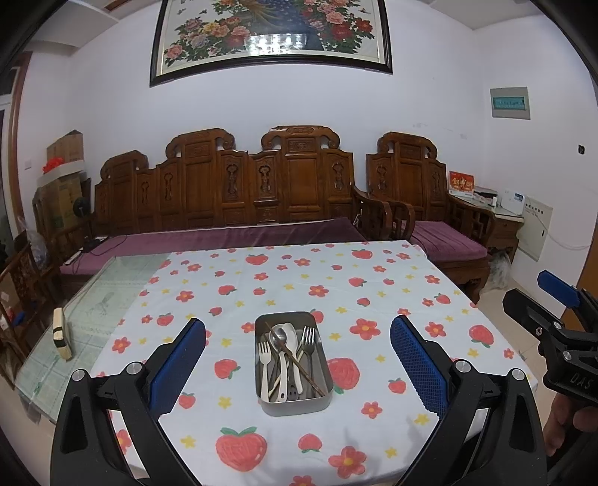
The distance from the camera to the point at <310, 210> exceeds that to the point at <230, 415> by 3.9 feet.
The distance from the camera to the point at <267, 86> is 4.1 feet.
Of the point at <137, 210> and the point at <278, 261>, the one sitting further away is the point at <137, 210>.
